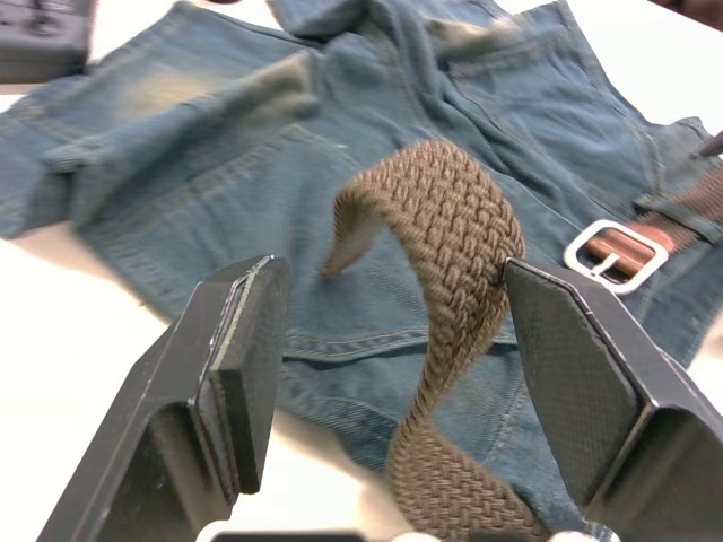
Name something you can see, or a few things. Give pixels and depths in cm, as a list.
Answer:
- strap [452, 237]: 9.7 cm

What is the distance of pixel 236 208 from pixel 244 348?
0.660 feet

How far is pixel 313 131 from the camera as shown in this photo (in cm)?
30.4

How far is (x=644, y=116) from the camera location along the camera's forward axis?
40.1 centimetres

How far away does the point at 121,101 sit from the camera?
29.8 cm

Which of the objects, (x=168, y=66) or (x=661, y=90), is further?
(x=661, y=90)

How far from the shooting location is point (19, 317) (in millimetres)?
197

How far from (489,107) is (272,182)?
205 mm

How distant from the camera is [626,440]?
0.060 meters

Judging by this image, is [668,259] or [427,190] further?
[668,259]

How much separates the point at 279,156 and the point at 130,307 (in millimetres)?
131

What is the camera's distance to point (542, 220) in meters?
0.284

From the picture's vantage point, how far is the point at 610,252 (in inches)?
10.39

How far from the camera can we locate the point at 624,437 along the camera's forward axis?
0.060 metres

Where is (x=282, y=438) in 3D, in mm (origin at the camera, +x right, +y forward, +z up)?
(-32, 182, -69)

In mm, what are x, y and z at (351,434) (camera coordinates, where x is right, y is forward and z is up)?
(-4, 181, -67)

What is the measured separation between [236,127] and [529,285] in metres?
0.253

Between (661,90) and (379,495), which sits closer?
(379,495)
